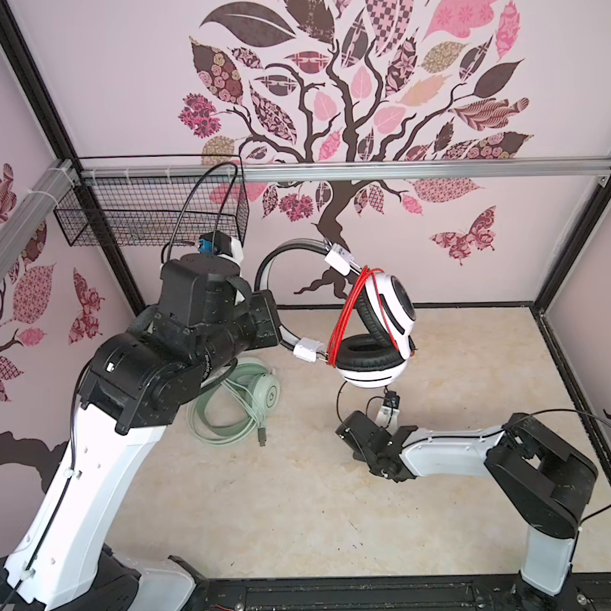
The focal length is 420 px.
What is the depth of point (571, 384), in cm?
112.4
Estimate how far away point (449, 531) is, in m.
0.846
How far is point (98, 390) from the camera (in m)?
0.368
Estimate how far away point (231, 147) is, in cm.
91.3
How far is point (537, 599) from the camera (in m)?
0.655
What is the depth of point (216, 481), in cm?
90.6
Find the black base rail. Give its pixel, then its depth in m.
(338, 610), 0.764 m
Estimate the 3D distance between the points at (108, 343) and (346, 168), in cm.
74.2
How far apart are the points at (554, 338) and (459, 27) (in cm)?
83.9
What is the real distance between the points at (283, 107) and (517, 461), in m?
0.777
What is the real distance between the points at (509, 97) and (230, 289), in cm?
78.3
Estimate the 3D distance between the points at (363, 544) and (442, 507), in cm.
18.4
